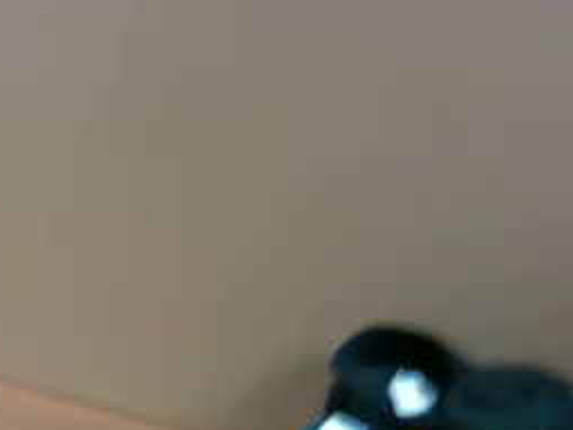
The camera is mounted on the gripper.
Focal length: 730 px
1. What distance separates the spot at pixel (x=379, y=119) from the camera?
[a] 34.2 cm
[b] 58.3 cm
[b]
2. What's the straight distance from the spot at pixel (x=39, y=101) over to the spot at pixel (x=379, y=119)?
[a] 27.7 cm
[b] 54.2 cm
[a]
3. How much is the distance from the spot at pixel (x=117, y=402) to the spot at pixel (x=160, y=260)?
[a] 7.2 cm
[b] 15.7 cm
[b]
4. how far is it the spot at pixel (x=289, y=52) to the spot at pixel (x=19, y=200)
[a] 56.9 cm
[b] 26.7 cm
[b]
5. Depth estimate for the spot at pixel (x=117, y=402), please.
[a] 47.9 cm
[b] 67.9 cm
[b]
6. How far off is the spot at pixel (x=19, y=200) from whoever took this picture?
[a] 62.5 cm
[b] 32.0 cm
[a]
